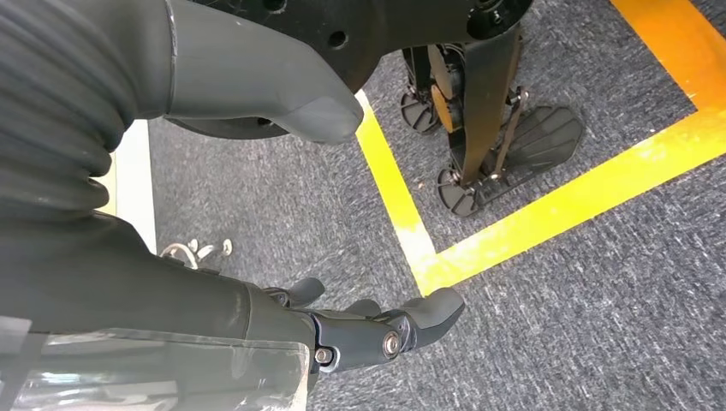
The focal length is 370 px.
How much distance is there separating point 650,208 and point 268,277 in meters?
0.977

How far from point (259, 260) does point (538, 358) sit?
864 mm

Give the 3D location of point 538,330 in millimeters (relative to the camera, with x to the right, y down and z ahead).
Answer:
(304, 205, 628)

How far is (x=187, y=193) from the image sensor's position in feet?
5.378

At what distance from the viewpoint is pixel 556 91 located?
65.4 cm

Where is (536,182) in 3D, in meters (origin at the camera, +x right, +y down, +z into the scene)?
(0.313, -0.050, 0.659)

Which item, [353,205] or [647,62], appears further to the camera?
[353,205]

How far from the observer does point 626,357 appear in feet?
1.780

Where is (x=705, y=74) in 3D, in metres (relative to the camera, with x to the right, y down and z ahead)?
(0.493, -0.196, 0.526)

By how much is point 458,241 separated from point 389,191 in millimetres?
213

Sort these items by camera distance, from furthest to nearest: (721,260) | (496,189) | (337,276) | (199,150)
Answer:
(199,150), (337,276), (496,189), (721,260)

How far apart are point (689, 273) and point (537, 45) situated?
455 millimetres

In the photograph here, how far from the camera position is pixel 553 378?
0.605m

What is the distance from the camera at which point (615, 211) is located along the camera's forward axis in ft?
1.883

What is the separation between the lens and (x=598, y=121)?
604mm

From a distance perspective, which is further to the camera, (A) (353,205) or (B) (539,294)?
(A) (353,205)

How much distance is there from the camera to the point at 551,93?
0.659 metres

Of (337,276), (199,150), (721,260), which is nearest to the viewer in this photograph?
(721,260)

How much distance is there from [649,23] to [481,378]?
661 millimetres

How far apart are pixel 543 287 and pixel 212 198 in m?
1.249

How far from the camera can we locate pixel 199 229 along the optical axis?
1.520m

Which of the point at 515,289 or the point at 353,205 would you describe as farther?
the point at 353,205

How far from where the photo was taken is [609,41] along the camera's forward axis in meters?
0.608
